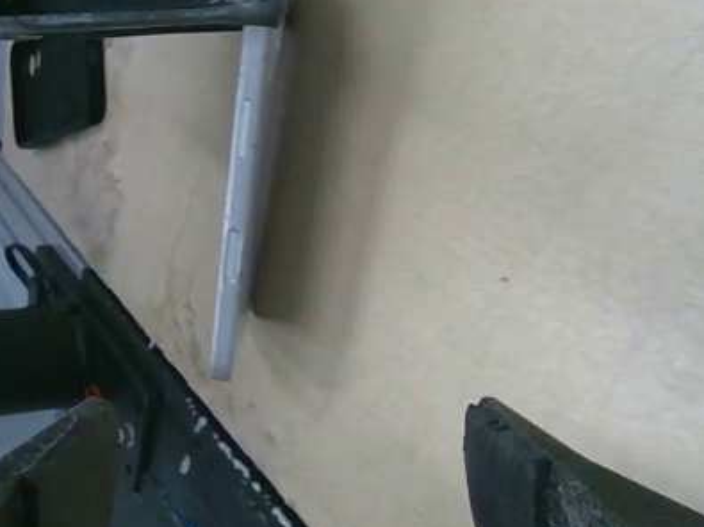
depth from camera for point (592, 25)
Close to 20.0 centimetres.
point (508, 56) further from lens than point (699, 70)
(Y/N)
Y
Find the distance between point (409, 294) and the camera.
25.3 centimetres or so.
